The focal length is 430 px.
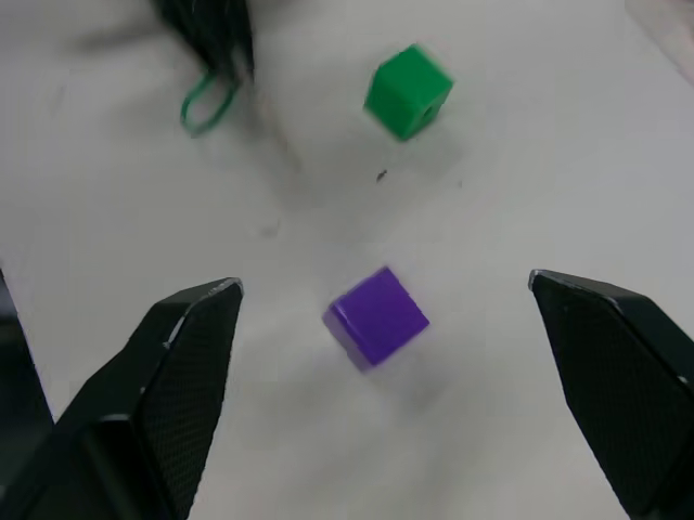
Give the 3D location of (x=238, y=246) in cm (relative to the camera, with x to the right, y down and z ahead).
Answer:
(-4.8, -0.4, 18.7)

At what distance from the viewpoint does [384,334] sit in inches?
6.15

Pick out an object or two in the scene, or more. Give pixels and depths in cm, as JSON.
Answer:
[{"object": "purple block", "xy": [377, 315], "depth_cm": 15.8}]

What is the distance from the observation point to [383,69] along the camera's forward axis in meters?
0.198

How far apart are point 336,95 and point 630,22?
8.95 inches

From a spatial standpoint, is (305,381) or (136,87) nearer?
(305,381)

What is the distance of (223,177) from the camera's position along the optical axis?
19.8 centimetres

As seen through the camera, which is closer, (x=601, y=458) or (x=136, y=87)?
(x=601, y=458)

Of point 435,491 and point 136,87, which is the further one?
point 136,87

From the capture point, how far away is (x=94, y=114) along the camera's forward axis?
0.199 meters

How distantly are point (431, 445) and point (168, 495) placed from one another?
4.95 inches

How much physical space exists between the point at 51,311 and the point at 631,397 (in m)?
0.191

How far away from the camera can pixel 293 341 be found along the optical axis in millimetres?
175

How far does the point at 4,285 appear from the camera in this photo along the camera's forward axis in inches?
6.87

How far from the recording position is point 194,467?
0.073 meters

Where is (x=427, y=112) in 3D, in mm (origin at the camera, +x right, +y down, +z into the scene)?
(39, -70, 207)

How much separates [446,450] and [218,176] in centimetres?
15.3

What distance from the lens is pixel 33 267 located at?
0.563ft
